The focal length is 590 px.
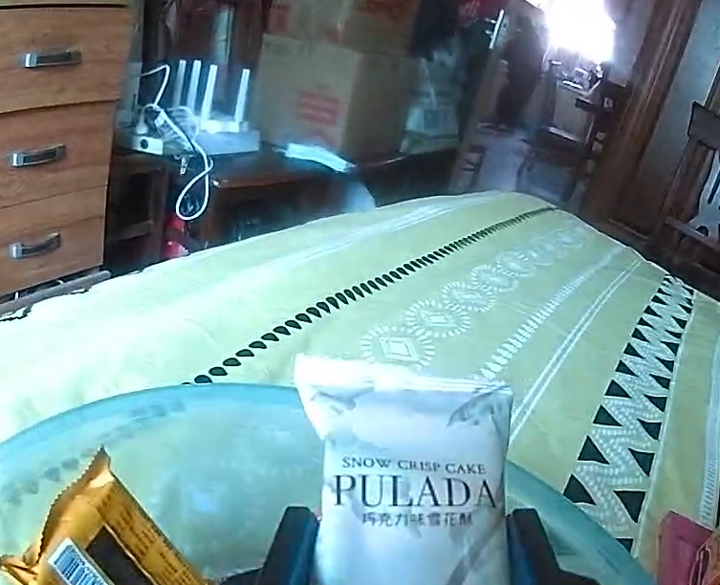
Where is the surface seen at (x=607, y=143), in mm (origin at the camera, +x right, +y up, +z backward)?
(894, 577, -1990)

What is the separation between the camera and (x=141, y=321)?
50.7cm

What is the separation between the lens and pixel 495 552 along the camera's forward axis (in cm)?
9.8

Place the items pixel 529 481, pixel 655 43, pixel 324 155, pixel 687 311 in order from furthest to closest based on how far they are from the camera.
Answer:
1. pixel 655 43
2. pixel 324 155
3. pixel 687 311
4. pixel 529 481

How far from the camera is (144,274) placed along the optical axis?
576 mm

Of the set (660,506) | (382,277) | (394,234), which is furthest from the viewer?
(394,234)

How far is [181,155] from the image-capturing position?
4.045ft

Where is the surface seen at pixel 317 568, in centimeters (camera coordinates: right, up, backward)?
(-0.8, -4.9, -9.6)

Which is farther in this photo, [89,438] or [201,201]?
[201,201]

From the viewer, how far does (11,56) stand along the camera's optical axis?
2.566 feet

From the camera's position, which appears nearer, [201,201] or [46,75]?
[46,75]

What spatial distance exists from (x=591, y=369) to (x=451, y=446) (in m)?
0.621

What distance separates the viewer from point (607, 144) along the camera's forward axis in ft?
6.526

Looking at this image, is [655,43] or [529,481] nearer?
[529,481]

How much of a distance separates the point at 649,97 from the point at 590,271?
1252mm

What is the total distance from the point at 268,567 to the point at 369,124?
1.666 metres

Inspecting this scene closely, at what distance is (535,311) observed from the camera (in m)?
0.767

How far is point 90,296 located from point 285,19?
131.0cm

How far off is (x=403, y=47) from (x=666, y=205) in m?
1.038

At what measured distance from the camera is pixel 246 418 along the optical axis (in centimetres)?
28.3

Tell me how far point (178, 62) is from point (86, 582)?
1428 millimetres

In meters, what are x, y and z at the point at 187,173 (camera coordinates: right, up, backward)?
(-0.381, 0.272, -1.252)

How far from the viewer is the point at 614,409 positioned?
609mm
